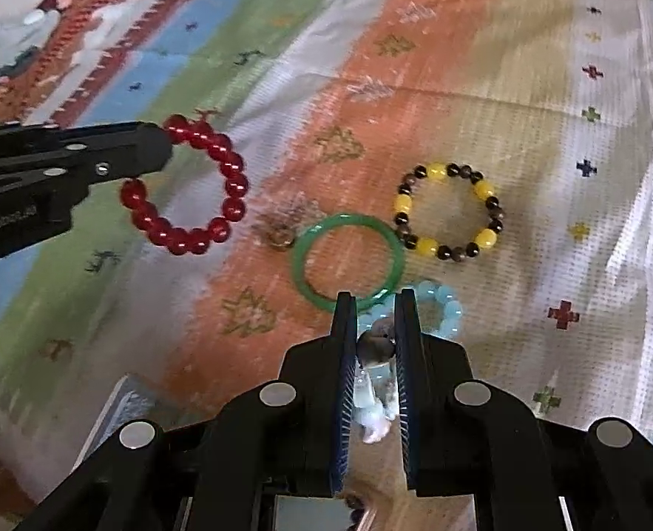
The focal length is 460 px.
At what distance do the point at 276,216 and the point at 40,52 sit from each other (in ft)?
1.925

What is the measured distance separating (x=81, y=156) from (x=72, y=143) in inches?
0.71

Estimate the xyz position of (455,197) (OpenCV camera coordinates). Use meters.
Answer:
(0.090, -0.047, 0.307)

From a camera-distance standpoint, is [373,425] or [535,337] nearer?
[373,425]

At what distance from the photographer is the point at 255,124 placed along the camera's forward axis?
0.380 metres

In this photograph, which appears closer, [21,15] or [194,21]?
[194,21]

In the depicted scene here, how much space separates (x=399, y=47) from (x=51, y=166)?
0.358 m

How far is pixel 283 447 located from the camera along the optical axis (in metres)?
0.073

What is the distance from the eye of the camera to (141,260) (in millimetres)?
335

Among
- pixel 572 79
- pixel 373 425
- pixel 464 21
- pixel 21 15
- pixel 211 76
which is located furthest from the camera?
pixel 21 15

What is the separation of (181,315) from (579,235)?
0.903ft

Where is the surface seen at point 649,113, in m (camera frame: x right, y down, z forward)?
(0.266, -0.118, 0.291)

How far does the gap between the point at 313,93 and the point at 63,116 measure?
0.332m

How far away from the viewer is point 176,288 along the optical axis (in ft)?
1.044

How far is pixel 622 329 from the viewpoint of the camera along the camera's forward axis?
0.758ft

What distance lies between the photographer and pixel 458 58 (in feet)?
1.208

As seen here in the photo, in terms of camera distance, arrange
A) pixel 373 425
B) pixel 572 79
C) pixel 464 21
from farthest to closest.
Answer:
pixel 464 21, pixel 572 79, pixel 373 425

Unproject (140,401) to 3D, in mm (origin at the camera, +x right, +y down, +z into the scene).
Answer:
(-102, 76, 226)

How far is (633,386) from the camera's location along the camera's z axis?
0.213m

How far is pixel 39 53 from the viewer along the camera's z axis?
577 millimetres

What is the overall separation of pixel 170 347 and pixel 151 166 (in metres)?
0.159

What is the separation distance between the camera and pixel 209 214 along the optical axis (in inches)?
13.50

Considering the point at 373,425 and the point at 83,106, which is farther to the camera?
the point at 83,106
